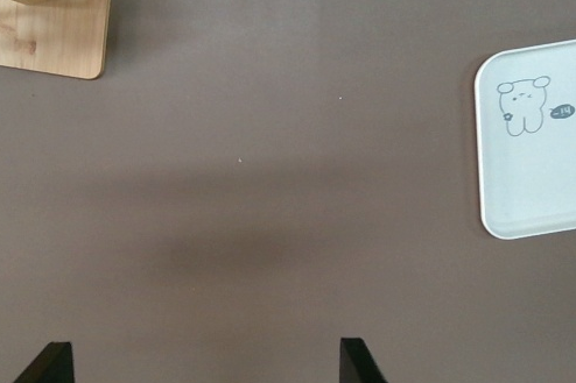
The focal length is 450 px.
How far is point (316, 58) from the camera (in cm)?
49.3
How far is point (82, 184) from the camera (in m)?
0.518
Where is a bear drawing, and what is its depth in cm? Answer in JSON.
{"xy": [522, 98], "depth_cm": 50.6}
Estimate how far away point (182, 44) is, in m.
0.487
